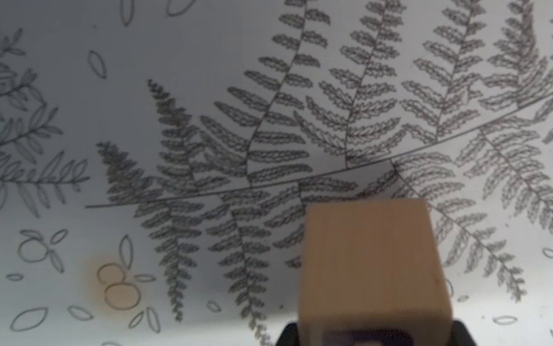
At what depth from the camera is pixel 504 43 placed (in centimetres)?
9.5

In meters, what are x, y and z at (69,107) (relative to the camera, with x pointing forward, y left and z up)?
(0.115, 0.048, 0.016)

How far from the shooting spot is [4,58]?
4.42 inches

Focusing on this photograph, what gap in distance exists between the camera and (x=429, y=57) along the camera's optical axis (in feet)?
0.325

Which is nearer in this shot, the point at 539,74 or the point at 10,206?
the point at 539,74

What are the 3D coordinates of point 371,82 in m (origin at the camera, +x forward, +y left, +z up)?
(0.103, -0.024, 0.021)

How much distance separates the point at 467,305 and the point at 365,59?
0.242ft

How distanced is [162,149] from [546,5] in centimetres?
10.3

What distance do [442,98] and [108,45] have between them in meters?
0.083

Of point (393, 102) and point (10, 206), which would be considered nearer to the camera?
point (393, 102)

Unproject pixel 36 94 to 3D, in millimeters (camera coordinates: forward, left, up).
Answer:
(115, 56, 19)

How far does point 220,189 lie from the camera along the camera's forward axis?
118 mm

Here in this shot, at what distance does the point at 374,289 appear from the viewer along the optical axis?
0.085m

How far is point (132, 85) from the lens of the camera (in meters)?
0.111

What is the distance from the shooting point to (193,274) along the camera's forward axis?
127 mm

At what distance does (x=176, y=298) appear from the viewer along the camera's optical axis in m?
0.130

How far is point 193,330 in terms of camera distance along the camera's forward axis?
0.133m

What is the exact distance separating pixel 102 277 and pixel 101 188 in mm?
24

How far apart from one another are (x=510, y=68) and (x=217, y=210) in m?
0.084

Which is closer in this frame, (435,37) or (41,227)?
(435,37)

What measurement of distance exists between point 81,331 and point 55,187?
39 millimetres
